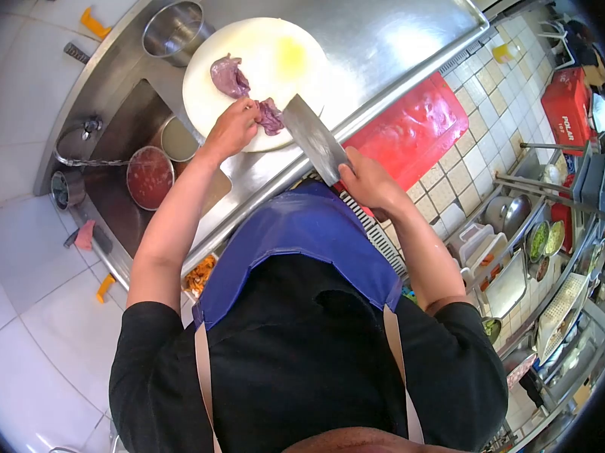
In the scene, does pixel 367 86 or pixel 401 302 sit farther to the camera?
pixel 367 86

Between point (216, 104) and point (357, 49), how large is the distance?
1.357ft

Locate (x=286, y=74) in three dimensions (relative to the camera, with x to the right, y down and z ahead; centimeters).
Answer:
(-3.2, -35.2, 45.6)

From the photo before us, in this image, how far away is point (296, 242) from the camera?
9.91 inches

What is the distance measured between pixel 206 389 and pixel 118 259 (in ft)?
2.727

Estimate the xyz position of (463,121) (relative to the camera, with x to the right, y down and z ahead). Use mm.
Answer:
(730, -447, 775)

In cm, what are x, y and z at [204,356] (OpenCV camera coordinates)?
(-8.6, 12.0, 17.4)

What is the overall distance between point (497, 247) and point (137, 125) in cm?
198.8

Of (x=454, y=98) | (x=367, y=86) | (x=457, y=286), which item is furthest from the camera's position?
(x=454, y=98)

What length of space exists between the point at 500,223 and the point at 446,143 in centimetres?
75.9

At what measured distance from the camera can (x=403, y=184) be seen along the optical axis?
864 mm

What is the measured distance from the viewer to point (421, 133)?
77.6 cm

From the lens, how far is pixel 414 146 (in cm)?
80.5

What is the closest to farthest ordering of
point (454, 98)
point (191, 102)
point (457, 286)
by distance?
point (457, 286)
point (191, 102)
point (454, 98)

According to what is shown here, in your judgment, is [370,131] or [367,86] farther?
[370,131]

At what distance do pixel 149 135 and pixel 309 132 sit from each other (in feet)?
2.595

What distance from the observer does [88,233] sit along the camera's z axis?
63.3 centimetres

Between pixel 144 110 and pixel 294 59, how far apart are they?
0.656 meters

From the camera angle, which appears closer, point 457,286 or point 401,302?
point 401,302

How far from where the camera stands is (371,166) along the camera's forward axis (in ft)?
1.232

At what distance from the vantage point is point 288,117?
1.514 feet

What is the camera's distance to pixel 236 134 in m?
0.421

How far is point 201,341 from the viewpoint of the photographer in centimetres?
18.7
